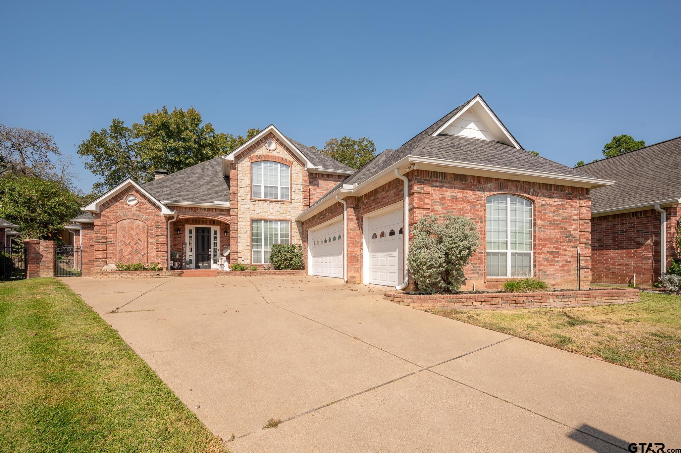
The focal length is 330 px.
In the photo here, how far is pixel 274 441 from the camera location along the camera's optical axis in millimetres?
2533

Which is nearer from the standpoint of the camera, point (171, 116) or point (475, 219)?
point (475, 219)

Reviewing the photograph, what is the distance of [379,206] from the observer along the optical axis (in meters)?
10.7

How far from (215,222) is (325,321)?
658 inches

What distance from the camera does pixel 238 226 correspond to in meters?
19.0

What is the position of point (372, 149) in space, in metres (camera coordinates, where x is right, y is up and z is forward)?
(4.08, 9.74, 41.53)

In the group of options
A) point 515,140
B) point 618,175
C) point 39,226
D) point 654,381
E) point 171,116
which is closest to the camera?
point 654,381

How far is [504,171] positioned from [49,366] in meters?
10.5

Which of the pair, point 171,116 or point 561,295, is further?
point 171,116

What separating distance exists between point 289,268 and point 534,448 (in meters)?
16.6

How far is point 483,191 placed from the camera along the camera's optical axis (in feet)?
32.0

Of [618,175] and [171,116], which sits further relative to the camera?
[171,116]

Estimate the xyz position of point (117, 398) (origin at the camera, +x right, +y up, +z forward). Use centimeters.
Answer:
(-208, -160, 305)

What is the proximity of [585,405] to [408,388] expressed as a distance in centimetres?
168

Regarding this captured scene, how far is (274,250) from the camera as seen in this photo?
1864 cm

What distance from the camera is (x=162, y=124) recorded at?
31.5 meters

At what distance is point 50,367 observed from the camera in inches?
146

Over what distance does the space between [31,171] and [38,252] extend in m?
24.6

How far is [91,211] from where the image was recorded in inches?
653

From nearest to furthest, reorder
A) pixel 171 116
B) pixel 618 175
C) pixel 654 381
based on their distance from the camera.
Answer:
1. pixel 654 381
2. pixel 618 175
3. pixel 171 116

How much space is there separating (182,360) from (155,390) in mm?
916

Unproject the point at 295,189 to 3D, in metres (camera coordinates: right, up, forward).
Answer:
(-2.73, 2.28, 20.11)

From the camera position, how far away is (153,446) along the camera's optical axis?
238cm
